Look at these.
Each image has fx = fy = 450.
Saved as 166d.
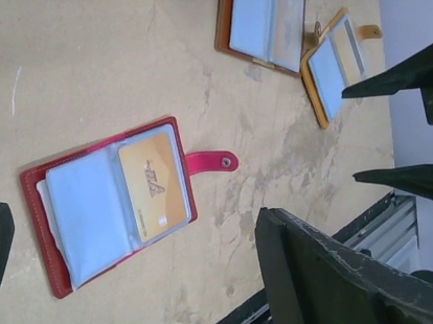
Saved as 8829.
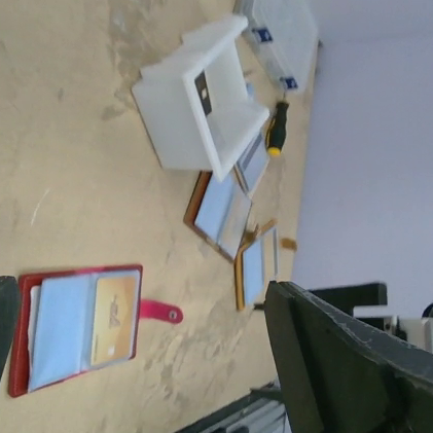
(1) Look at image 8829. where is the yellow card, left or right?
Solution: Left
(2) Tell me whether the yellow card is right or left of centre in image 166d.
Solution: Left
